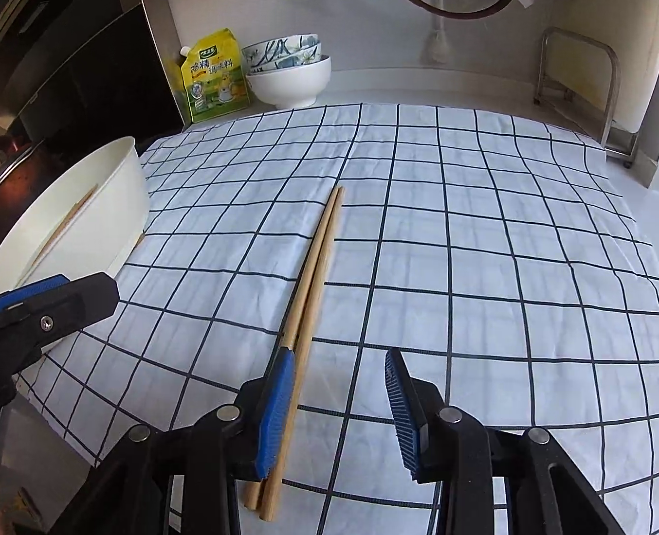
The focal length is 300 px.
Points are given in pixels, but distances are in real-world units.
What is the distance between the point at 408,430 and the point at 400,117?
13.48 inches

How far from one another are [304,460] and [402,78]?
1.826 feet

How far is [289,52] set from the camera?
1.114 ft

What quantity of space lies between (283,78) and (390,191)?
0.887ft

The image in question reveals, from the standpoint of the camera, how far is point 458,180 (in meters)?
0.24

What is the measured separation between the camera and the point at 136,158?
9.55 inches

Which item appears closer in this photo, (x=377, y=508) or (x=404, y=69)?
(x=377, y=508)

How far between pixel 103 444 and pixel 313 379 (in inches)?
5.83

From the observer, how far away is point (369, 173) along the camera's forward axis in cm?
26.4

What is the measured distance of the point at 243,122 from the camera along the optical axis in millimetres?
390

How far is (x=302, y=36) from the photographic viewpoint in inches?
12.96

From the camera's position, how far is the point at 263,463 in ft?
0.20

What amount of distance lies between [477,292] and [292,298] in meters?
0.11

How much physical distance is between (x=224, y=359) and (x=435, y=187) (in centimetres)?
20.8

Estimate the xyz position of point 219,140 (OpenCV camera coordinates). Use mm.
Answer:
(-157, -184, 381)

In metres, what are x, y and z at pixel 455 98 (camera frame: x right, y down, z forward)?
(0.207, -0.288, 0.412)

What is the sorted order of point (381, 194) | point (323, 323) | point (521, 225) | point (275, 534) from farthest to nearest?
point (381, 194)
point (521, 225)
point (323, 323)
point (275, 534)

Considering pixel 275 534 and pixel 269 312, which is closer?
pixel 275 534

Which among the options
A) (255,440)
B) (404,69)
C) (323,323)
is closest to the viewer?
(255,440)

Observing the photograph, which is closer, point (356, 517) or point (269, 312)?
point (356, 517)

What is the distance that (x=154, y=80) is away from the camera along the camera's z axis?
1.334 ft

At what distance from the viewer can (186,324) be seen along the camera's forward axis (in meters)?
0.18

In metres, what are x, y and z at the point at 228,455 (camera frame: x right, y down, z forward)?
(-0.026, 0.046, 0.061)
